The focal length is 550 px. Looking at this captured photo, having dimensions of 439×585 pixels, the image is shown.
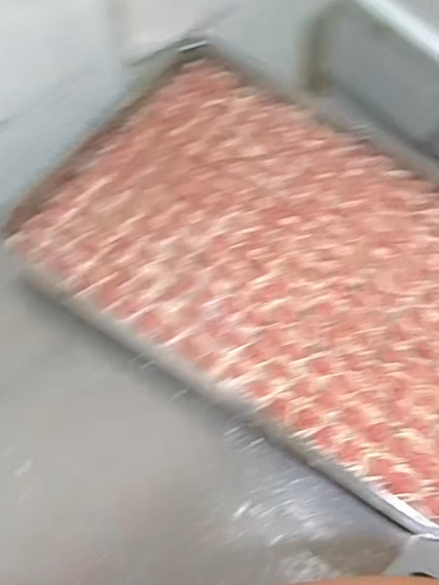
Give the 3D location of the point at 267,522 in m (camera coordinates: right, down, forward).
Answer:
(0.048, 0.229, 0.516)

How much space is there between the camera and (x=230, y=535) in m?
0.508

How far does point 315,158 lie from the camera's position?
71.4 centimetres

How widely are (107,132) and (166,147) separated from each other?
0.079m

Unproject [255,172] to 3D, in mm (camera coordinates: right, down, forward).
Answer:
(46, -132, 707)

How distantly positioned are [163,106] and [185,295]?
26.8 centimetres

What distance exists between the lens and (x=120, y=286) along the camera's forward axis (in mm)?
630

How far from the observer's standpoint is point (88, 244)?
654 millimetres

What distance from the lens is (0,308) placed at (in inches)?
24.49

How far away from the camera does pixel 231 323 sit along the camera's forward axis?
601 millimetres

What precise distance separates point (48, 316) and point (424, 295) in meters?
0.408

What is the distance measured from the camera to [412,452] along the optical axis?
52.0 centimetres

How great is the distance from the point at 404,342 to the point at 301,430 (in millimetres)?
150

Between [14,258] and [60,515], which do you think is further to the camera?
[14,258]

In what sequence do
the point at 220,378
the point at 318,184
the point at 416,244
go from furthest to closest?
1. the point at 318,184
2. the point at 416,244
3. the point at 220,378

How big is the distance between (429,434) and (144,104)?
52.9 centimetres

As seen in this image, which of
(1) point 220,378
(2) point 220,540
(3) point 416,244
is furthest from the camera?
(3) point 416,244

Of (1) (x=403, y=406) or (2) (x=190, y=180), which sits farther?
(2) (x=190, y=180)

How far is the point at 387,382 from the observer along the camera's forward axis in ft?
1.826

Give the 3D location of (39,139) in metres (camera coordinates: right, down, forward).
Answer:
(-0.223, -0.180, 0.784)

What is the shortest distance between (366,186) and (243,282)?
0.197 metres

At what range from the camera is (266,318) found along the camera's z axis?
0.600m

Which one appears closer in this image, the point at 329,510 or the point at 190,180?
the point at 329,510
